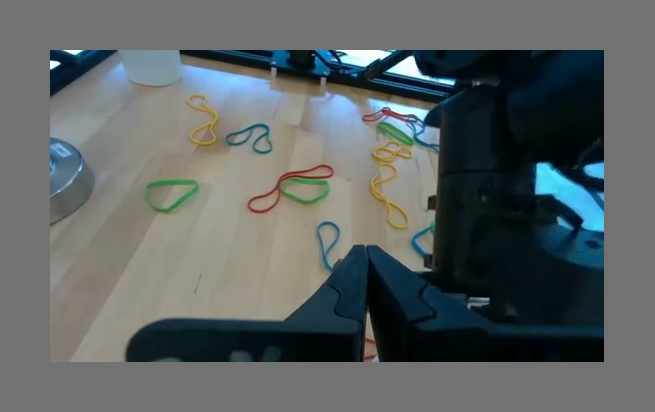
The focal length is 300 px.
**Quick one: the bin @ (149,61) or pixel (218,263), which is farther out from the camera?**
I'd go with the bin @ (149,61).

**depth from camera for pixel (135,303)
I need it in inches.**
The depth is 10.9 inches.

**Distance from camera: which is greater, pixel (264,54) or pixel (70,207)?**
Pixel (264,54).

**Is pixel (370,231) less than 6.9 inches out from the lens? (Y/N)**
N.

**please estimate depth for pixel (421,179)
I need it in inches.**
It's roughly 18.9 inches from the lens.

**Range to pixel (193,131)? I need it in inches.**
The camera is 18.1 inches from pixel (193,131).

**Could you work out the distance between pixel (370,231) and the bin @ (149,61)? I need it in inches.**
Best guess: 18.3 inches.

